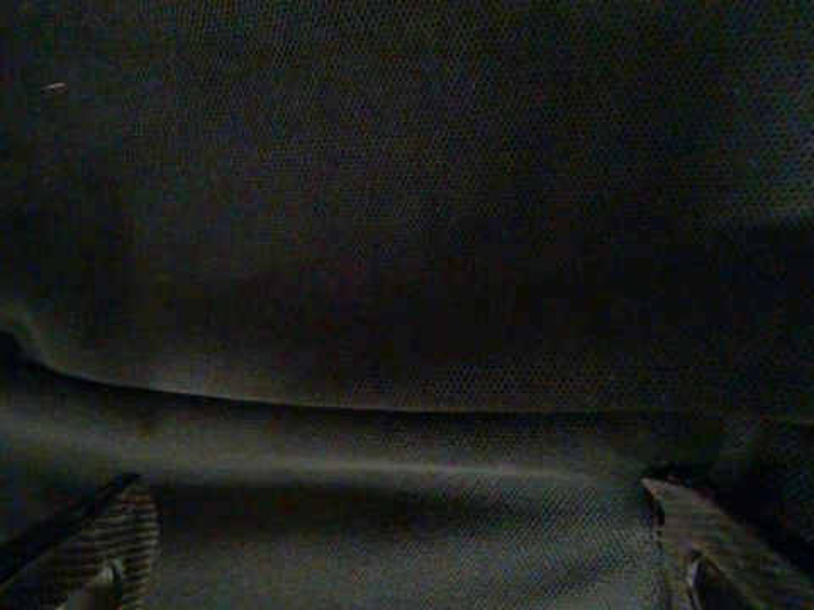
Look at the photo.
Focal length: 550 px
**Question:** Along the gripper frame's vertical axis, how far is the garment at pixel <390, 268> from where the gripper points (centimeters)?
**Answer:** 3.6 cm up

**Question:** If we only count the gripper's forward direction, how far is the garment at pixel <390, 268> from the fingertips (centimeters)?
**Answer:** 2.0 cm

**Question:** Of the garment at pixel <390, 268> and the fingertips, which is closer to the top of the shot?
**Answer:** the garment at pixel <390, 268>

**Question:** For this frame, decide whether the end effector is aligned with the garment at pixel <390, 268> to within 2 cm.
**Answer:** no

